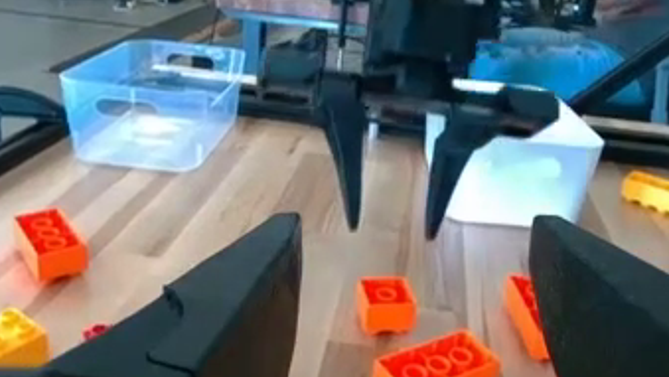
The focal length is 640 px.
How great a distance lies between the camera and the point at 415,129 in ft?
2.505

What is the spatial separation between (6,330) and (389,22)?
270mm

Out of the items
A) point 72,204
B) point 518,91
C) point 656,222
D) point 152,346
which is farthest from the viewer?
point 656,222

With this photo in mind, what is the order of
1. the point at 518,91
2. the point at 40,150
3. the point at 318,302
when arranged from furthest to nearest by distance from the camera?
the point at 40,150, the point at 318,302, the point at 518,91

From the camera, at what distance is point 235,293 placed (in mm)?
76

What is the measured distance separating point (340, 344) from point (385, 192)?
234mm

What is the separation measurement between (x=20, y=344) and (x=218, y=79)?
0.440 m

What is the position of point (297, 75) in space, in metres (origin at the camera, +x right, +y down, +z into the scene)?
(-0.023, -0.069, 0.388)

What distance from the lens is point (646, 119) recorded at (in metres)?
0.796

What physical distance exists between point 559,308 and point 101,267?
0.421 meters

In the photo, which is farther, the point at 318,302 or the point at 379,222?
the point at 379,222

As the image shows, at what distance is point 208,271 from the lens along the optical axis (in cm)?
8.3

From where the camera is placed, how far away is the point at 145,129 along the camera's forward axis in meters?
0.623

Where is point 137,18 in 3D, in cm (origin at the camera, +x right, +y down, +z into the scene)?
(-136.1, -117.7, 440.9)

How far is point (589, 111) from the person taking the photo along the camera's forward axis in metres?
0.740

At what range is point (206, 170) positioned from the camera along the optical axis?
63.0 cm

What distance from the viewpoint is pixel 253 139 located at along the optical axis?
0.719 metres

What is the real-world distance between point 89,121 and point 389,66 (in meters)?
0.365

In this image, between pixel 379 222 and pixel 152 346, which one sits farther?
pixel 379 222

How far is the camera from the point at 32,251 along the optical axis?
1.430 ft

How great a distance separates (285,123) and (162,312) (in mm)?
711

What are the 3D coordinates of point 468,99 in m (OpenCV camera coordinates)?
(0.080, -0.053, 0.374)

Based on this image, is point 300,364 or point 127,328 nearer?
point 127,328
